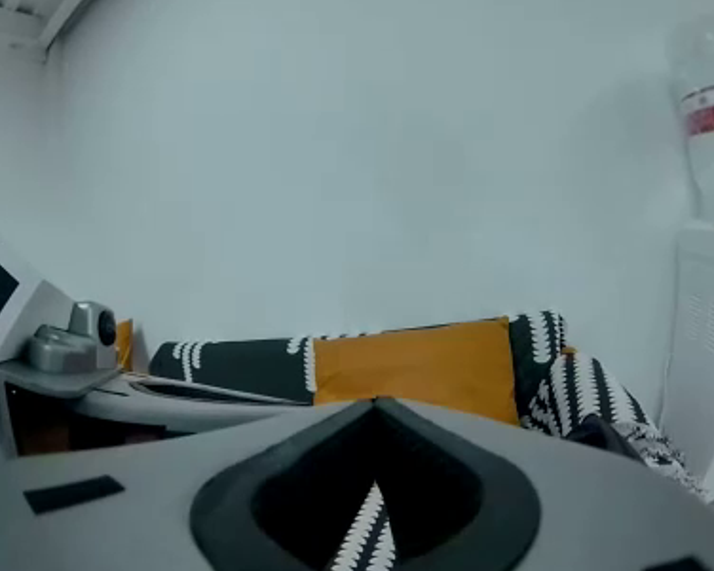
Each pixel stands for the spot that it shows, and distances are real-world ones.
Find the distance between pixel (x=414, y=348) and pixel (x=437, y=114). The distance is about 623 mm.
What distance separates pixel (x=432, y=84) from pixel (x=319, y=332)? It comes to 824 mm.
Compare the depth of pixel (x=437, y=114) and pixel (x=498, y=408). Which is farther? Pixel (x=437, y=114) sits farther back.
How far off is pixel (x=319, y=332) from whoever took this picture? Close to 940 mm.
What is the depth value of pixel (x=432, y=84)? Maybe 653 mm.
What's the distance to pixel (x=564, y=353) from the camera position? Roughly 666 mm.
distance camera pixel (x=414, y=348) Somewhere near 707 mm.
